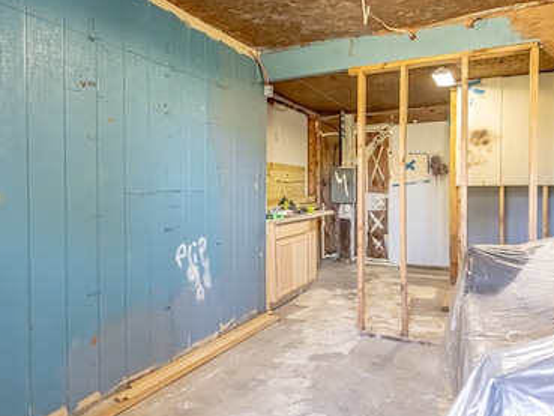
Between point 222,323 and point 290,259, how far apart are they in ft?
4.42

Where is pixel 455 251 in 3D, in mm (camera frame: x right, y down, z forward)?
(1847, 447, 4613)

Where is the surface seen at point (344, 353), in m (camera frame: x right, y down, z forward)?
(0.46, 1.02, 3.07)

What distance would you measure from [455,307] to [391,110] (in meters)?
4.28

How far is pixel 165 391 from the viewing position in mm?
2412

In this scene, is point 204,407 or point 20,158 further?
point 204,407

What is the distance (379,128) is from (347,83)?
2061 millimetres

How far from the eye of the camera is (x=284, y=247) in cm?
435

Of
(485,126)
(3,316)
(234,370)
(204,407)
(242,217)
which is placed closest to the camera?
(3,316)

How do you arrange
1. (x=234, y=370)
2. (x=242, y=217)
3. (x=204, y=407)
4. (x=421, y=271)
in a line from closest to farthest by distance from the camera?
1. (x=204, y=407)
2. (x=234, y=370)
3. (x=242, y=217)
4. (x=421, y=271)

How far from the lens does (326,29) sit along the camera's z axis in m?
3.24

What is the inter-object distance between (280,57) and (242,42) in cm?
40

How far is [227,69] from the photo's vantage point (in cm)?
329

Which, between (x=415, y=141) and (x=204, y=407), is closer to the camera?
(x=204, y=407)

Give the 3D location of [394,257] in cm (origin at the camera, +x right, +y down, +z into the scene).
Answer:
(175, 74, 663)

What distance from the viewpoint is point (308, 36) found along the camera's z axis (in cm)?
341

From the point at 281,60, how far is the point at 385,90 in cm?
193

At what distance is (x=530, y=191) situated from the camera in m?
3.05

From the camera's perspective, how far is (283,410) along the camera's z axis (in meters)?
2.25

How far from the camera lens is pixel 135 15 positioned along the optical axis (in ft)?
7.75

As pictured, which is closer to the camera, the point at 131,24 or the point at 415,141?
the point at 131,24

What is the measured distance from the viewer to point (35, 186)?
1.82 meters

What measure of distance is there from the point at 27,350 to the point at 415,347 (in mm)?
2564
